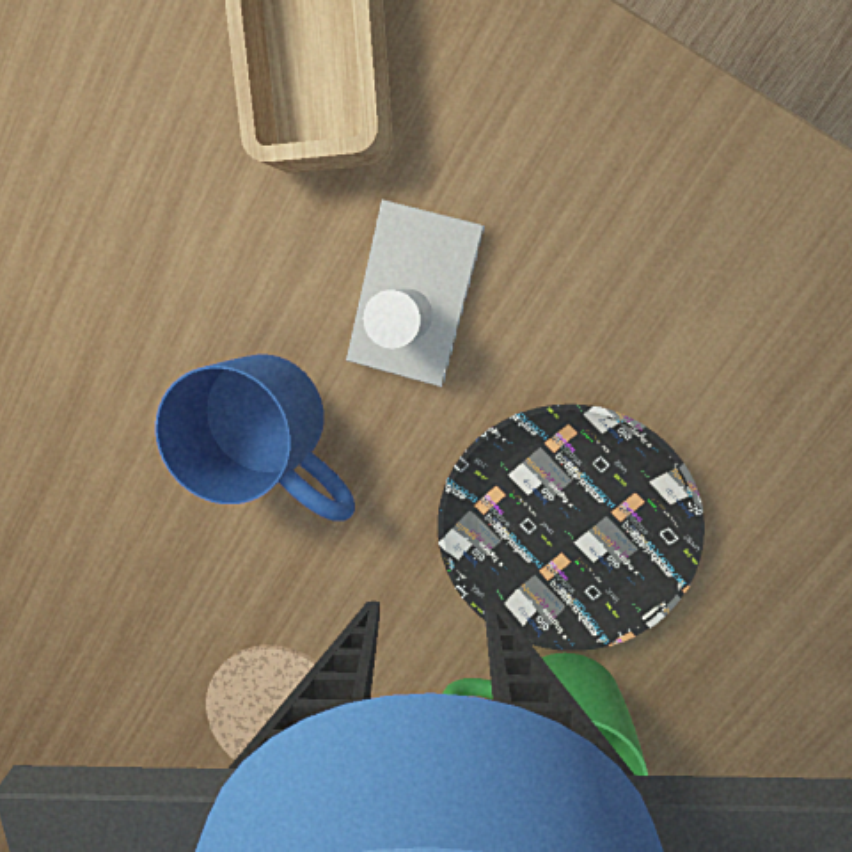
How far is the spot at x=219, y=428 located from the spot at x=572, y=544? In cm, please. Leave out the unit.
21
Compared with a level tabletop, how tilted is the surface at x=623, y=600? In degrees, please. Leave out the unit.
29
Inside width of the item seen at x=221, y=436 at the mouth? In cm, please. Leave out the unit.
7
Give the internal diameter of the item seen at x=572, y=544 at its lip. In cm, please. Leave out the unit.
13
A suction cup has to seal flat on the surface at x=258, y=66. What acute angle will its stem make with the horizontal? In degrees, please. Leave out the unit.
0
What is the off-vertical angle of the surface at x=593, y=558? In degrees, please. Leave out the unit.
90
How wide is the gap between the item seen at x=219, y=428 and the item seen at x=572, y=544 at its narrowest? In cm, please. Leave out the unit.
5
